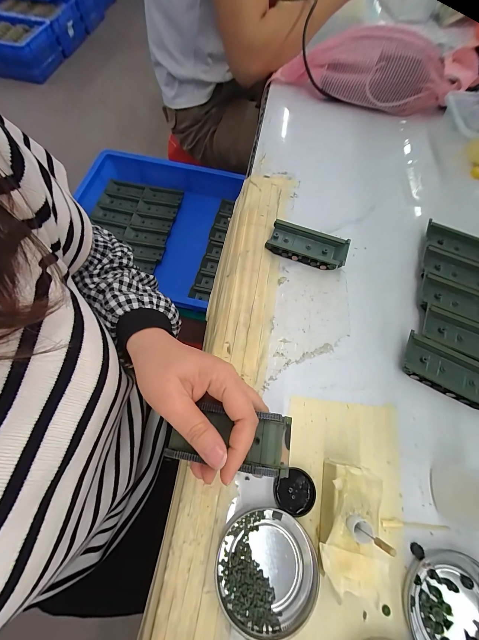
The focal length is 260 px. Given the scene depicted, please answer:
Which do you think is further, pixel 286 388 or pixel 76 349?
pixel 286 388

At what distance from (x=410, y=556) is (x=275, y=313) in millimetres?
243

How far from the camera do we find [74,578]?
31.2 centimetres

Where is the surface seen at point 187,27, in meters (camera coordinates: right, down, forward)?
(-0.107, -0.612, 0.541)

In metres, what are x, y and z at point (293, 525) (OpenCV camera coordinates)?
(0.047, 0.175, 0.217)

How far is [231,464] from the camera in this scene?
176 mm

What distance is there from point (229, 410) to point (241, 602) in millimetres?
149

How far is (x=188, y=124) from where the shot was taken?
0.73 meters

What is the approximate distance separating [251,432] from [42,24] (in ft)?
9.40

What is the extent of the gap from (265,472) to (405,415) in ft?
0.54

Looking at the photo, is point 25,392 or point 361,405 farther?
point 361,405

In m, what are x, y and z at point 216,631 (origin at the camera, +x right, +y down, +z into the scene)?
(-0.016, 0.233, 0.191)

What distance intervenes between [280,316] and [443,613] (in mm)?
275

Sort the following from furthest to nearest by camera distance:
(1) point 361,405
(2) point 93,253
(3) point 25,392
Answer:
(2) point 93,253, (1) point 361,405, (3) point 25,392

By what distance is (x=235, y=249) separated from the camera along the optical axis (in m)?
0.33

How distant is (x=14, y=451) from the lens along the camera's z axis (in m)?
0.15

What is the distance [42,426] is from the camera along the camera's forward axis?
162 millimetres

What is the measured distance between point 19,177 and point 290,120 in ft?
1.86

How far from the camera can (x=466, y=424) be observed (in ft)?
0.82

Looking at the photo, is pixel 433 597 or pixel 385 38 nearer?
pixel 433 597

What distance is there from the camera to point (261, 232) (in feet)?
1.12

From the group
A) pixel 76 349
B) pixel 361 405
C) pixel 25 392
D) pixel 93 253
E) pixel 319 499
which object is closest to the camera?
pixel 25 392

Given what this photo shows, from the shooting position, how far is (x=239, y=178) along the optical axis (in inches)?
24.38
